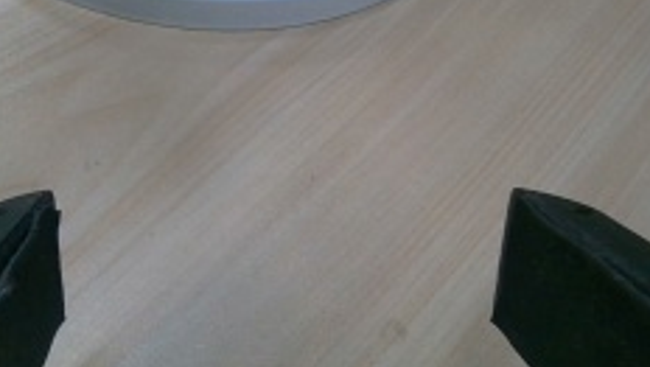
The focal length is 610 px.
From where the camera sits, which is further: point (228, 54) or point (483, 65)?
point (483, 65)

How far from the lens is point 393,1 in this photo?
0.679 feet

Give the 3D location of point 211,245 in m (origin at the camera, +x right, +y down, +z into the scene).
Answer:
(-0.028, 0.015, 0.148)

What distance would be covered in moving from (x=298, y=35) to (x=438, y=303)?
90 millimetres

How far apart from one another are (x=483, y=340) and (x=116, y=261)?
90mm

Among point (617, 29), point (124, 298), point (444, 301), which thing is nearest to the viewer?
point (124, 298)

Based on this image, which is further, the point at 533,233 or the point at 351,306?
the point at 351,306

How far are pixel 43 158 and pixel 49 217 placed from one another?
0.069m

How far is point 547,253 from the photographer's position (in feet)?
0.302

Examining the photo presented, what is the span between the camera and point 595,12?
227mm

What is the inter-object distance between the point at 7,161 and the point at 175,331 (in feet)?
0.204

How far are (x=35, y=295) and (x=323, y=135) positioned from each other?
0.104m

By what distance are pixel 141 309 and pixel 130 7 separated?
0.300ft

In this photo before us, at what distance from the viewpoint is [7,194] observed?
14.0 cm

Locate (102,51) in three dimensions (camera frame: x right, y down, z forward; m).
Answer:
(-0.065, -0.038, 0.169)

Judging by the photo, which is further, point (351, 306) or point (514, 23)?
point (514, 23)

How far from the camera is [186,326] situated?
0.136 m

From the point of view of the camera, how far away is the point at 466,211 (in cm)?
17.2

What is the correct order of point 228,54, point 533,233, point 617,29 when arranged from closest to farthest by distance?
point 533,233, point 228,54, point 617,29

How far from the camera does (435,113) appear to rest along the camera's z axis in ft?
0.613

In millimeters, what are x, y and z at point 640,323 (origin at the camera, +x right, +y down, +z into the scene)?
(36, 16, 76)

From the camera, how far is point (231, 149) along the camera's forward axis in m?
0.163

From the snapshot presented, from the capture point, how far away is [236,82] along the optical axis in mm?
175
